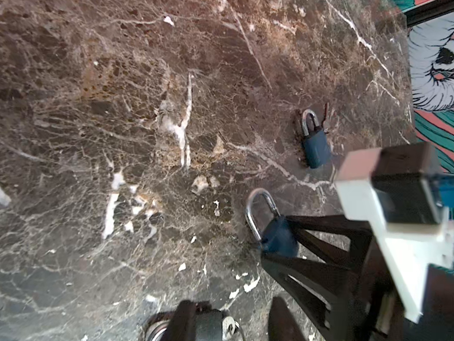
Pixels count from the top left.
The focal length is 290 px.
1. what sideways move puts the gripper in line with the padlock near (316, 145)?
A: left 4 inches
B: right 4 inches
B
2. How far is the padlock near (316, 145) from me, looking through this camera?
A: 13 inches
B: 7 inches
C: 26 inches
A
